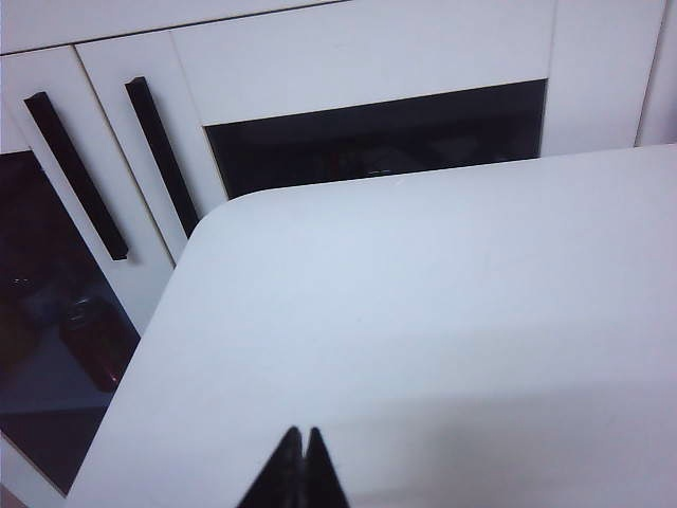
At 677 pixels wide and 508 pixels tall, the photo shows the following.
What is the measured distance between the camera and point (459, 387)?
193 millimetres

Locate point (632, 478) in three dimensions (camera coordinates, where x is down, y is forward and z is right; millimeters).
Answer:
(73, 156, 93)

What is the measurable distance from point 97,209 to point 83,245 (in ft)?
0.204

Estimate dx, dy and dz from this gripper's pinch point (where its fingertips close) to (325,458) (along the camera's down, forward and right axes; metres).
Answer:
(-0.001, -0.010, 0.006)

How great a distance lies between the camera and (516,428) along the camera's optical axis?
176 mm

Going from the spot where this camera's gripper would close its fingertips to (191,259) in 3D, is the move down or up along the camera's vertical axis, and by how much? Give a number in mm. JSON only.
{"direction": "up", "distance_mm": 33}

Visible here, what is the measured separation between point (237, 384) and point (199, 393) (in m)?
0.017

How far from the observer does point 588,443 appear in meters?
0.167

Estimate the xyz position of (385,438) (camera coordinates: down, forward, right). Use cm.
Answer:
(7.0, 18.0, 1.5)

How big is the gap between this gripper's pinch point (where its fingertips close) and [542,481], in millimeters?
105

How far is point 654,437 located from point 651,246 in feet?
0.371

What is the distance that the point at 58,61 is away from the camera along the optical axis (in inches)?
13.30

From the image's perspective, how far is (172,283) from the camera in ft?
0.913

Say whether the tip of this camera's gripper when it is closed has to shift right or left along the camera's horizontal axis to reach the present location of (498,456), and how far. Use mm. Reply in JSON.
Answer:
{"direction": "right", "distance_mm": 63}

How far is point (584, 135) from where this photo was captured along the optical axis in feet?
1.183

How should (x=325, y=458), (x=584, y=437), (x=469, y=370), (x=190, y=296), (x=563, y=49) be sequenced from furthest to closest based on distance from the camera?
(x=563, y=49), (x=190, y=296), (x=469, y=370), (x=584, y=437), (x=325, y=458)

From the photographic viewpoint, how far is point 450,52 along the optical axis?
32.6 cm

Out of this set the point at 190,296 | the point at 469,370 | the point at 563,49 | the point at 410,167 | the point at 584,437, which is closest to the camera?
the point at 584,437

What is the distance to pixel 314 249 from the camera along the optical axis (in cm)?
28.2

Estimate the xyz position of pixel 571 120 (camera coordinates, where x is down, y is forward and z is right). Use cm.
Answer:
(-9.7, 35.3, 16.6)

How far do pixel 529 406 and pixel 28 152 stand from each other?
403 mm

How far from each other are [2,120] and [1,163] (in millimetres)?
42

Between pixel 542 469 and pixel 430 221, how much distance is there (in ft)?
0.513

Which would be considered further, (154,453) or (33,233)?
(33,233)

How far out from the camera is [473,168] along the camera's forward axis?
1.085 ft

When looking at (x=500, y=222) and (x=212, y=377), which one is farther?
(x=500, y=222)

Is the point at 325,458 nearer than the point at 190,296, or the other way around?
the point at 325,458
